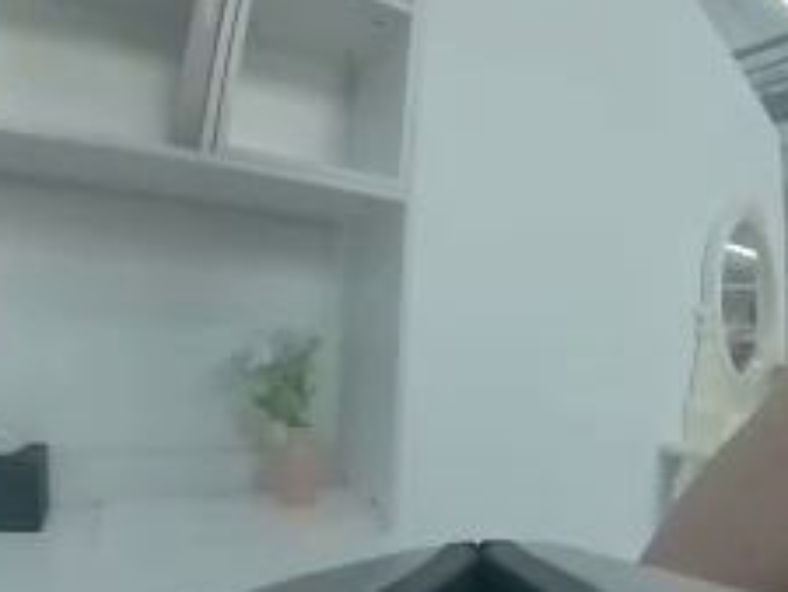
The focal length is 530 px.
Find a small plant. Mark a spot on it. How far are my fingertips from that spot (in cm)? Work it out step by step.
Where the fingertips would meet: pixel (495, 534), depth: about 11.0 cm
Small plant: pixel (281, 359), depth: about 80.5 cm
Ahead = object depth - fingertip depth = 80.5 - 11.0 = 69.5 cm
Right of the fingertips: about -28.8 cm
Down from the fingertips: about 5.3 cm
Total distance = sqrt(ahead^2 + right^2 + down^2) = sqrt(69.5^2 + (-28.8)^2 + 5.3^2) = 75.4 cm
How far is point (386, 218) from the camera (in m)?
0.84
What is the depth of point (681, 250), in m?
1.71
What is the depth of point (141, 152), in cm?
57.6
